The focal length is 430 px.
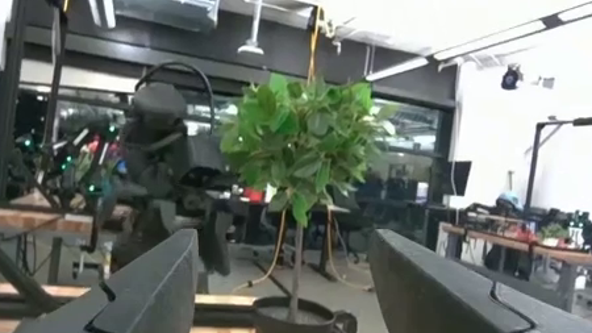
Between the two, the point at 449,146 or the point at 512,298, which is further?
the point at 449,146

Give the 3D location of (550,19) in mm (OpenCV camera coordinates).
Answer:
(1812, -1054, 3273)

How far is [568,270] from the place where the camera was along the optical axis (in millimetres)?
3221

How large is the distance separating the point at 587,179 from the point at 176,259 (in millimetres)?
4869

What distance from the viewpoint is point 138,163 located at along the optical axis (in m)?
0.488

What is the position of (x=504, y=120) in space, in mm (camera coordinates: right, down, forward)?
(2625, -580, 5719)

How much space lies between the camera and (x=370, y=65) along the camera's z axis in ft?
18.065

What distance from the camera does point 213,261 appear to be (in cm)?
46.5

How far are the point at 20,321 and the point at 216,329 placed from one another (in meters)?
0.320

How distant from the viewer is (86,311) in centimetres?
6.1

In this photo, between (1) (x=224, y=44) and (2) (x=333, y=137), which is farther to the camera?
(1) (x=224, y=44)

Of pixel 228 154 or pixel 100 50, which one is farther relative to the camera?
pixel 100 50

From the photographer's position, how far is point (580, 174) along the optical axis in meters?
4.163

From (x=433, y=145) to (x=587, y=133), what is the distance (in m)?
1.874

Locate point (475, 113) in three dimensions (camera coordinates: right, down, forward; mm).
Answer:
(2316, -681, 5841)

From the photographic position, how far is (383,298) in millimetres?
101

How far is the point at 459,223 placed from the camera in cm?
403.5

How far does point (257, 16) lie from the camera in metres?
4.881

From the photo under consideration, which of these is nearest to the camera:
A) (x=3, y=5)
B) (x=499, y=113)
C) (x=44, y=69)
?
(x=3, y=5)

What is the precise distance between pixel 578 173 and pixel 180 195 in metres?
4.579

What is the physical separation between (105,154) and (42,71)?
9.850ft

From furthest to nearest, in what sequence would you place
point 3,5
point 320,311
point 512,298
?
point 3,5 → point 320,311 → point 512,298

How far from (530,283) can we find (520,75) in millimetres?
3295
